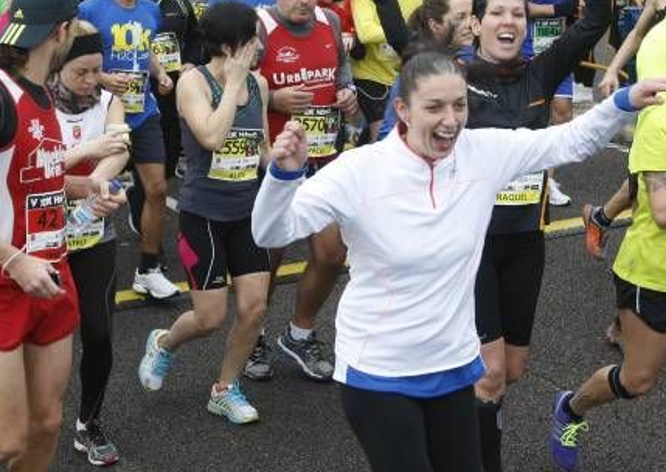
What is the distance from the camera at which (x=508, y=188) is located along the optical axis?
181 inches

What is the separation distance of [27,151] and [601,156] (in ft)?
24.3

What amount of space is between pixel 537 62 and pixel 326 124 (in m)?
1.94

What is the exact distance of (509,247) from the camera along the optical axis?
15.3ft

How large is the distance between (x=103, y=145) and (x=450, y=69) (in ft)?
4.21

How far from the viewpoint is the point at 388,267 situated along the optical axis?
362 centimetres

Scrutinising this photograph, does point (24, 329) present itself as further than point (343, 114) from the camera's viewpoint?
No

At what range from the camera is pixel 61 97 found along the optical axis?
189 inches

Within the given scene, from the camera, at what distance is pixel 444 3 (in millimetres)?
5086

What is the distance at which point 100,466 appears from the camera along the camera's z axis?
5278 millimetres

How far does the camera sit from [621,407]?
5.81m

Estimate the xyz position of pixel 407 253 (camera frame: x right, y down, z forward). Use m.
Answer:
(0.21, 0.05, 3.60)

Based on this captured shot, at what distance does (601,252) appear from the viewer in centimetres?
802

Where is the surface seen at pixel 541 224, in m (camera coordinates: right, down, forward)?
(0.77, -0.04, 4.77)

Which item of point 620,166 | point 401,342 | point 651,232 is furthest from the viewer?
point 620,166

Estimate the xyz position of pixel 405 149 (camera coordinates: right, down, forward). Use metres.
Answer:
(0.21, -0.25, 3.66)

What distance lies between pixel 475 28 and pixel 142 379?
2.26m

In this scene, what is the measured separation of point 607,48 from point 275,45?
11.0m

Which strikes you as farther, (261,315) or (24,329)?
(261,315)

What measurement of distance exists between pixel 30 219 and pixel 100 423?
1.64 meters

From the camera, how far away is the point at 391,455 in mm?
3617

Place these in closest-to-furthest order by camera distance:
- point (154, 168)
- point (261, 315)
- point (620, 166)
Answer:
point (261, 315) < point (154, 168) < point (620, 166)

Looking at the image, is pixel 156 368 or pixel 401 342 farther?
pixel 156 368
